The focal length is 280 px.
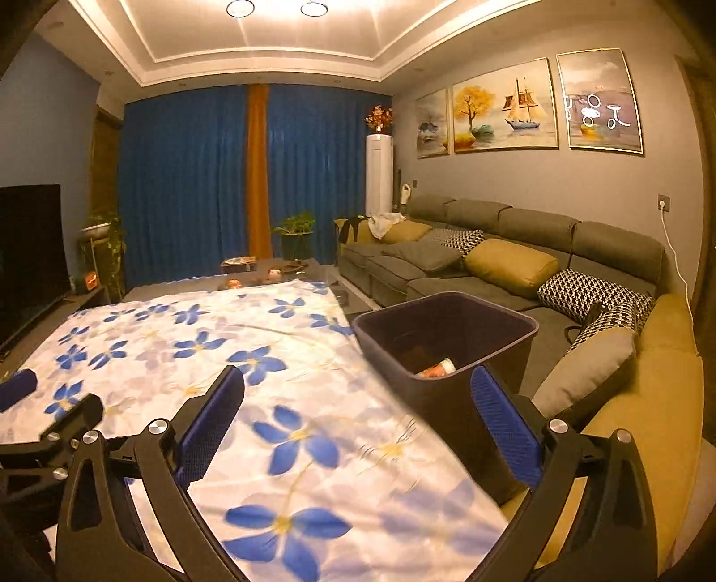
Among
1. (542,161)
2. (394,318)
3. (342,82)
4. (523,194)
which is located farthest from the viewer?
(342,82)

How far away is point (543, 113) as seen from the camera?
1.379 meters

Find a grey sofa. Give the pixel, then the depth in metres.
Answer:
(537, 230), 1.535 metres

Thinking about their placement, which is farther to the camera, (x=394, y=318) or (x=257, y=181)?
(x=257, y=181)

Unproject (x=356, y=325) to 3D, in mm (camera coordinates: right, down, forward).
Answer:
(2, 53, 451)

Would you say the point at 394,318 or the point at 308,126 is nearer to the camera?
the point at 394,318

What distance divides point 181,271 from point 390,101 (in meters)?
3.633

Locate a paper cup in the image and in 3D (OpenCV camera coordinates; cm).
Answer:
[436, 369], at (15.6, 14.8, 50.6)

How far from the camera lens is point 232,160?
9.201 ft

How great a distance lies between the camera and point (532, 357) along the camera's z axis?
0.821 meters

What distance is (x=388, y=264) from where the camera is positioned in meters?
2.027

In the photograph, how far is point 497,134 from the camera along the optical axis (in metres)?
1.864

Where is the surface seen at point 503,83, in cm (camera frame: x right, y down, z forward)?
(126.0, -178.3, 159.9)

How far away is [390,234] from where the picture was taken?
2.668 metres

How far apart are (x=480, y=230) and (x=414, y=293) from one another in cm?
80.4

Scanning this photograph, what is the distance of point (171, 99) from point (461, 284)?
3803mm

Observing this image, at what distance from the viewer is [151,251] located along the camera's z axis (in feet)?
8.818

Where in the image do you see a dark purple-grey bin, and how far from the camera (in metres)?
[448, 340], 0.533 metres

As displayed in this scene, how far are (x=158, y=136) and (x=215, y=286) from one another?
6.776 feet

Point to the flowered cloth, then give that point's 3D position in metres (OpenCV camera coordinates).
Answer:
(269, 357), at (-0.138, 0.104, 0.422)

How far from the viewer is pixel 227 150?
273.4cm
